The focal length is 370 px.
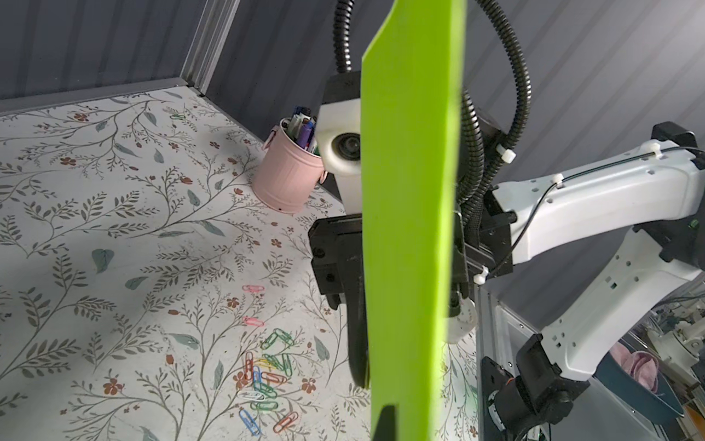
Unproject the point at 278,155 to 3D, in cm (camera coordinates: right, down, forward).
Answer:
(-10.8, -9.3, 58.3)

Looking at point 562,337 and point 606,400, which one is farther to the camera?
point 606,400

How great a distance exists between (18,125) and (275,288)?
0.344 meters

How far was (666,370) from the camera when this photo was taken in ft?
3.599

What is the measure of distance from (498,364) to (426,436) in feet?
2.135

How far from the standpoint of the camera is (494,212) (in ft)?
1.068

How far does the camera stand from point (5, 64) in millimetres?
498

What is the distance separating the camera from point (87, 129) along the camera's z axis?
1.756 ft

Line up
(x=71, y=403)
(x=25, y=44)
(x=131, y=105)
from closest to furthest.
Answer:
(x=71, y=403)
(x=25, y=44)
(x=131, y=105)

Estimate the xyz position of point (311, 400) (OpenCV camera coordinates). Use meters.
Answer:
(-0.041, 0.186, 0.421)

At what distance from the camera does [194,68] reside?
2.589ft

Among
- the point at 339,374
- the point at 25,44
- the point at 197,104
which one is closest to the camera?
the point at 339,374

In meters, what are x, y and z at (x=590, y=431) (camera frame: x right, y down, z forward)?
(0.453, 0.373, 0.650)

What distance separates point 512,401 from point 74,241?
57.2 centimetres

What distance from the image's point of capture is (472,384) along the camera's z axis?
1.889 ft

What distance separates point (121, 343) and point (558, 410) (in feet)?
1.680

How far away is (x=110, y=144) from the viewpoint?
534mm

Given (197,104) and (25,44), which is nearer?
(25,44)

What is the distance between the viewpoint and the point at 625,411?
0.773 meters

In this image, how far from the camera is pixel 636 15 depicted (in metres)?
0.543

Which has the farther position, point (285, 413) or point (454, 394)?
point (454, 394)

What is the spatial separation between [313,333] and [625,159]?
0.402 metres

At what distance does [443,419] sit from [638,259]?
1.026ft
